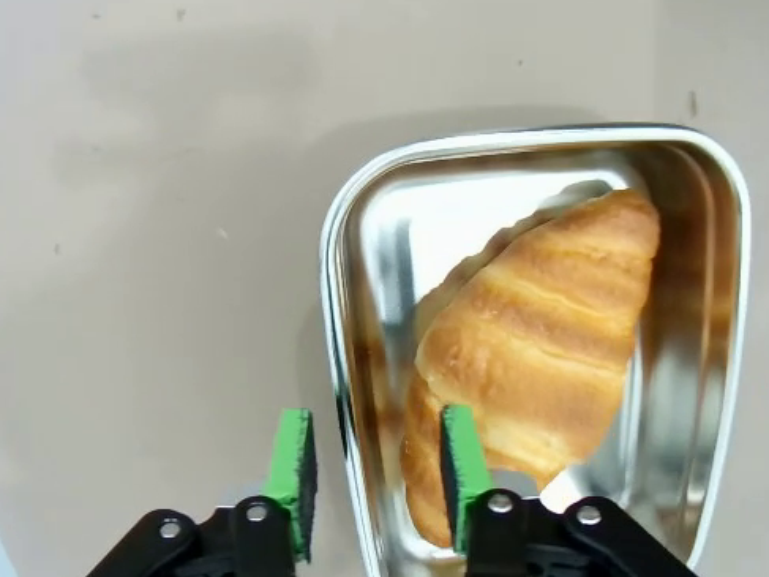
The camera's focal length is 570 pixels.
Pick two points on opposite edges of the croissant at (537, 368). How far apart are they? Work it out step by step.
Actual size ≈ 6.9 cm
Edges: (419, 341), (624, 388)
Size in the image = √((624 − 419)² + (388 − 341)²) = 210 px
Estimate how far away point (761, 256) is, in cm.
21.5
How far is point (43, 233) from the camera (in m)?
0.191
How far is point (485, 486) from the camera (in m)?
0.117
